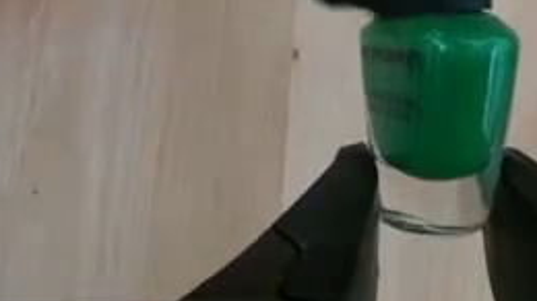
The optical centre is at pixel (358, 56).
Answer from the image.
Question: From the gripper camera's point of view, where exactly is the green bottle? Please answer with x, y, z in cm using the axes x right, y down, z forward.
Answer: (0.9, 0.0, 8.1)

